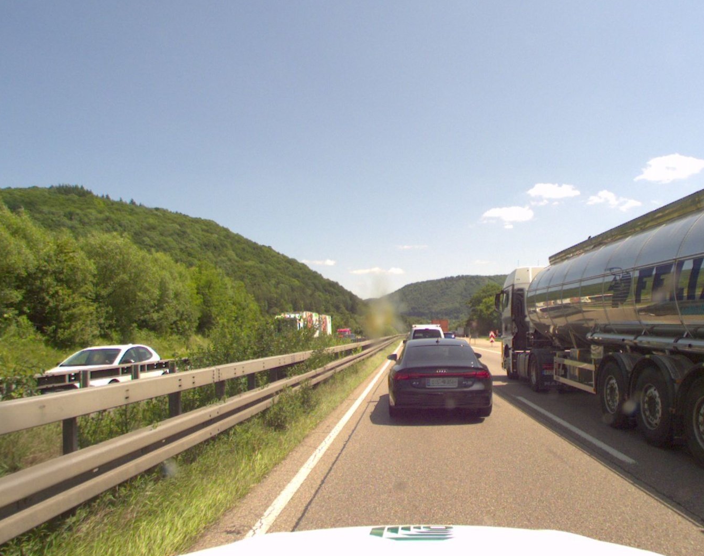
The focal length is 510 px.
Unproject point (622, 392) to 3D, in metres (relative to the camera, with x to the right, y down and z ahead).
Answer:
(4.07, 1.69, 7.15)

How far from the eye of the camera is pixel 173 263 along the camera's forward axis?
203 feet

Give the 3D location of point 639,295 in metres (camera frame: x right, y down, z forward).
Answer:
(4.10, 0.24, 6.86)

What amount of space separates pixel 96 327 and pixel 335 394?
35934mm

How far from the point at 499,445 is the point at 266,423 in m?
3.32

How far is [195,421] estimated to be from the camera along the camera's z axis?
5.24 metres

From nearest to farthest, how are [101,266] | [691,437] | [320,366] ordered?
[691,437] → [320,366] → [101,266]

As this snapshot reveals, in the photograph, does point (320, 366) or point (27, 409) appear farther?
point (320, 366)

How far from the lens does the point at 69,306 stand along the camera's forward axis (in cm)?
3899

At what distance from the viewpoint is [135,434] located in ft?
14.4

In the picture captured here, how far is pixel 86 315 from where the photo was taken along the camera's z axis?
39444 mm

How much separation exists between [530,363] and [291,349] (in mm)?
6274

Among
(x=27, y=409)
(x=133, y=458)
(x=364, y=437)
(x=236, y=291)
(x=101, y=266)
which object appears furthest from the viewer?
(x=236, y=291)

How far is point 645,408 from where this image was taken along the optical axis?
20.8 feet

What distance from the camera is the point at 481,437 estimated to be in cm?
683

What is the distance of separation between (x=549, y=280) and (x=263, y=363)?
731cm

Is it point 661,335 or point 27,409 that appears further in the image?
point 661,335

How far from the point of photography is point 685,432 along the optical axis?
5.37 metres

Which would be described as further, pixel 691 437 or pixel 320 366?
pixel 320 366

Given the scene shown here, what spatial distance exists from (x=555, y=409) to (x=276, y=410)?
17.1 feet

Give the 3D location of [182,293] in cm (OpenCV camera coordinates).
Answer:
(-1849, 196, 5963)

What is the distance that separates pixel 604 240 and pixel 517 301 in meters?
5.36

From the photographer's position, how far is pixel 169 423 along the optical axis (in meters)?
5.20
